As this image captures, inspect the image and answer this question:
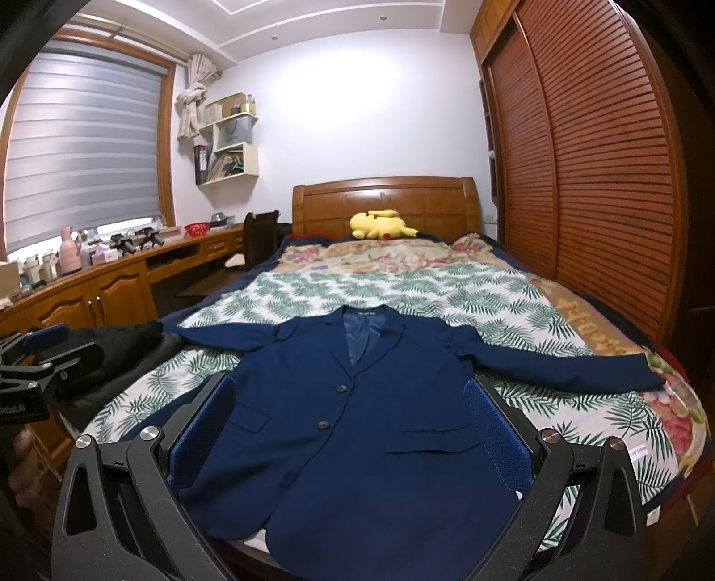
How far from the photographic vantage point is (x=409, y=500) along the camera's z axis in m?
0.228

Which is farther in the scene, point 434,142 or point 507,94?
point 434,142

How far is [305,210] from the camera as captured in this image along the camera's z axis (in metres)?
2.097

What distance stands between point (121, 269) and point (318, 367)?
118.9 centimetres

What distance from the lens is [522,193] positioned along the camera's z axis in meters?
1.229

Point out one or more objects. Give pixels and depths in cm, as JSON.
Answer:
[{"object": "navy blue suit jacket", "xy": [357, 429], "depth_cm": 35.3}]

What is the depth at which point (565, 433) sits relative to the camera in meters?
0.265

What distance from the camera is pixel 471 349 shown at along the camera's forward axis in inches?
18.88

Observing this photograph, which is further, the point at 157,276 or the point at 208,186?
the point at 208,186

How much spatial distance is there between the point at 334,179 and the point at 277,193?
1.662 ft

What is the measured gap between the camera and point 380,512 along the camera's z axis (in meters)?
0.217

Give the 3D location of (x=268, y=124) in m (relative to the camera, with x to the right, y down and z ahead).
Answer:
(-0.703, -1.496, 1.974)

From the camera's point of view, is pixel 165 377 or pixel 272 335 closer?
pixel 165 377

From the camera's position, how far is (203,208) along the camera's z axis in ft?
7.066

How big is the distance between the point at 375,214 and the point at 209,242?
1.193m

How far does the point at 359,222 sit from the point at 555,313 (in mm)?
1460

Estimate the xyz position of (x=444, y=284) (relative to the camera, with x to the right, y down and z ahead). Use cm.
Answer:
(35.2, -4.6, 97.2)

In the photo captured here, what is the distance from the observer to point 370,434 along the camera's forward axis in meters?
0.340
